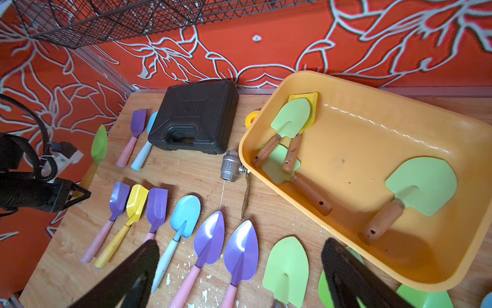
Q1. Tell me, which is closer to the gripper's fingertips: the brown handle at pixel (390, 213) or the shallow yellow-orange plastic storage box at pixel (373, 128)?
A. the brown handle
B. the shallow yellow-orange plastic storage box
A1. A. the brown handle

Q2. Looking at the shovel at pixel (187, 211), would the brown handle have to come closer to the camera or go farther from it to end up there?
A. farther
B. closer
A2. A. farther

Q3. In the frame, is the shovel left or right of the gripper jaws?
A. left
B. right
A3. A. left

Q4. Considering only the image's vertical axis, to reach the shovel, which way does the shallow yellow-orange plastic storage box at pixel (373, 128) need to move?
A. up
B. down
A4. B. down

